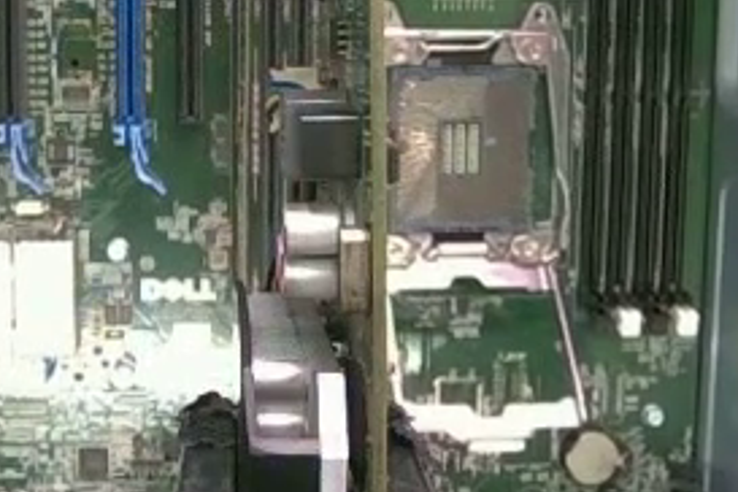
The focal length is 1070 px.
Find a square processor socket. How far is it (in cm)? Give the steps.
Location: (463, 117)
Edges: (464, 66), (464, 231)
Size in the image = 231 − 66 = 165 px
True size ≈ 5.8 cm
Depth = focal length × true size / size in the image = 1070 × 5.8 / 165 = 37.6 cm
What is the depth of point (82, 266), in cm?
37.3
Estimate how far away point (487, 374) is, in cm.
38.4
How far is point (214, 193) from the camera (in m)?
0.374
